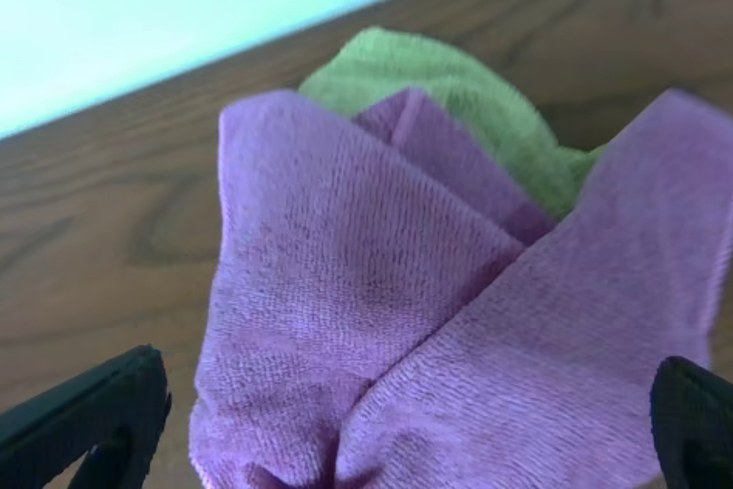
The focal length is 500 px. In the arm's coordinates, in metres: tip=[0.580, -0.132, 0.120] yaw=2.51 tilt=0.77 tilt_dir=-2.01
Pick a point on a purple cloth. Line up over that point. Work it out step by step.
Purple cloth: pixel (504, 404)
Where the gripper would land: (442, 386)
Offset right in the picture ≈ 0.019 m
Offset up in the picture ≈ -0.005 m
Picture right, in the arm's axes = (cos(yaw), sin(yaw)) = (cos(2.51), sin(2.51)) = (-0.807, 0.590)
Picture up, in the arm's axes = (-sin(yaw), cos(yaw)) = (-0.590, -0.807)
Move = offset right · picture right + offset up · picture up = 0.019 · (-0.807, 0.590) + (-0.005) · (-0.590, -0.807) = (-0.012, 0.015) m
New position = tip + move = (0.580, -0.132) + (-0.012, 0.015) = (0.568, -0.117) m
Length of the move = √((-0.012)² + 0.015²) = 0.019 m
Already lined up (within 0.02 m)? 0.019 < 0.02, so yes
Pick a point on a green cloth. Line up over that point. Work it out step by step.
Green cloth: pixel (387, 61)
Where the gripper would land: (442, 386)
Offset right in the picture ≈ -0.028 m
Offset up in the picture ≈ 0.144 m
Picture right, in the arm's axes = (cos(yaw), sin(yaw)) = (cos(2.51), sin(2.51)) = (-0.807, 0.590)
Picture up, in the arm's axes = (-sin(yaw), cos(yaw)) = (-0.590, -0.807)
Move = offset right · picture right + offset up · picture up = -0.028 · (-0.807, 0.590) + 0.144 · (-0.590, -0.807) = (-0.062, -0.133) m
New position = tip + move = (0.580, -0.132) + (-0.062, -0.133) = (0.518, -0.265) m
Length of the move = √((-0.062)² + (-0.133)²) = 0.147 m
Already lined up (within 0.02 m)? 0.147 ≥ 0.02, so no
